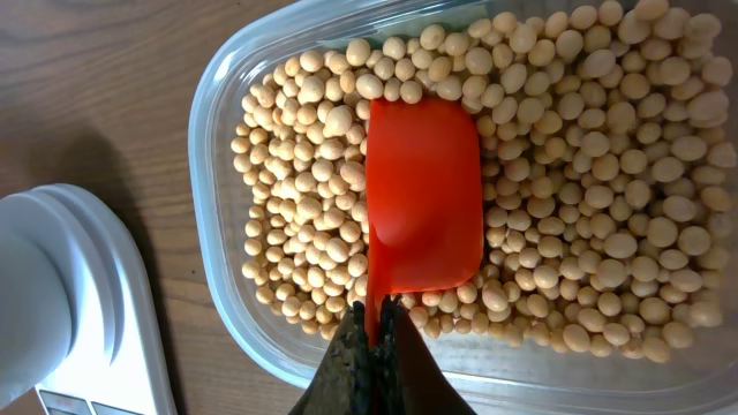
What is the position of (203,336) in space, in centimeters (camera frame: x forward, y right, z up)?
(24.6, -10.7, -8.6)

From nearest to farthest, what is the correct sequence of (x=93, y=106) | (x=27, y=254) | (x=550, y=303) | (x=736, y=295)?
(x=736, y=295) < (x=550, y=303) < (x=27, y=254) < (x=93, y=106)

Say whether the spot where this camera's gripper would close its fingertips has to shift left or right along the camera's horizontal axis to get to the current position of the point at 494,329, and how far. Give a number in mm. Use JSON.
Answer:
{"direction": "right", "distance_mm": 39}

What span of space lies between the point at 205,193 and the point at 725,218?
14.4cm

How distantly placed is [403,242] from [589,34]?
72 millimetres

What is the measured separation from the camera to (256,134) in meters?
0.130

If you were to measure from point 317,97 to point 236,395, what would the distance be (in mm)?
211

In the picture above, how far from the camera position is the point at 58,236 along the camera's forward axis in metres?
0.231

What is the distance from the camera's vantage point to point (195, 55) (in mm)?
214

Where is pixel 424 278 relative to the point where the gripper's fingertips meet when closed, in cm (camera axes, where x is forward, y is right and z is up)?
(0.9, 1.7, 1.5)

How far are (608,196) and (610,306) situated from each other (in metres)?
0.030

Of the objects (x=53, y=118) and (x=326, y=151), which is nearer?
(x=326, y=151)

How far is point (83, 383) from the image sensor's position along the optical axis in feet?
0.897

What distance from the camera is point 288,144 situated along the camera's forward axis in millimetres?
127

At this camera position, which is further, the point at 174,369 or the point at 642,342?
the point at 174,369

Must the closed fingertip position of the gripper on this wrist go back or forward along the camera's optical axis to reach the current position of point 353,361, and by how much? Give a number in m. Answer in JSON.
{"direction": "back", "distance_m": 0.025}

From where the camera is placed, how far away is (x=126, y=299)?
23.8cm

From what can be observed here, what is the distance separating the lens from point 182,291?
0.248 meters

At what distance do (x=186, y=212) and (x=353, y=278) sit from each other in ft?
0.513

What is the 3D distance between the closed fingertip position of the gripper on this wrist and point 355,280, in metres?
0.033

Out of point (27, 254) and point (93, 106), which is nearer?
point (27, 254)

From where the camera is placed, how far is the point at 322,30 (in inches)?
4.18

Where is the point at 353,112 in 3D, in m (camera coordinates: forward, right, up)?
(0.119, -0.004, 0.030)

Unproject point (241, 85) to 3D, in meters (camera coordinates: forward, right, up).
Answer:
(0.120, -0.040, 0.039)

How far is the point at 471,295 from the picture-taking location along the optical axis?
0.375ft

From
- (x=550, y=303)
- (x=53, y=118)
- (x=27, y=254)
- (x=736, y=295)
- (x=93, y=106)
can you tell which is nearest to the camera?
(x=736, y=295)

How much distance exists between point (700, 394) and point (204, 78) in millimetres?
154
